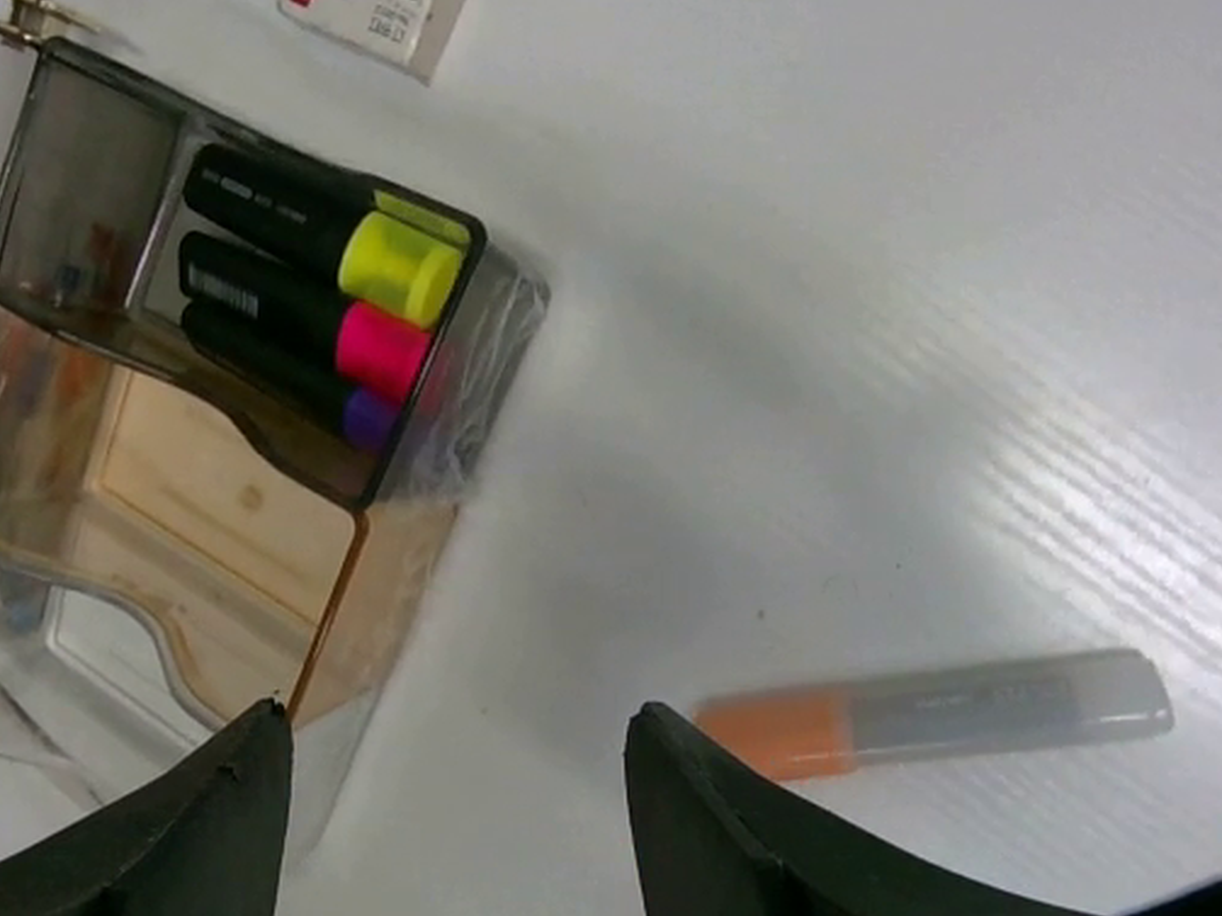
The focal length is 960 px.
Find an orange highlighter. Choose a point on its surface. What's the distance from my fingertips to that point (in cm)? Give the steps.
Where the fingertips would meet: at (458, 722), depth ≈ 14.9 cm
Orange highlighter: at (1087, 698), depth ≈ 24.5 cm
Ahead = object depth - fingertip depth = 24.5 - 14.9 = 9.6 cm
Right of the fingertips ≈ 16.1 cm
Down from the fingertips ≈ 0.8 cm
Total distance = sqrt(ahead^2 + right^2 + down^2) = sqrt(9.6^2 + 16.1^2 + 0.8^2) = 18.8 cm
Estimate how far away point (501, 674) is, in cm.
31.7
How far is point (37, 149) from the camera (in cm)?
29.5
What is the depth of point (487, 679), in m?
0.320
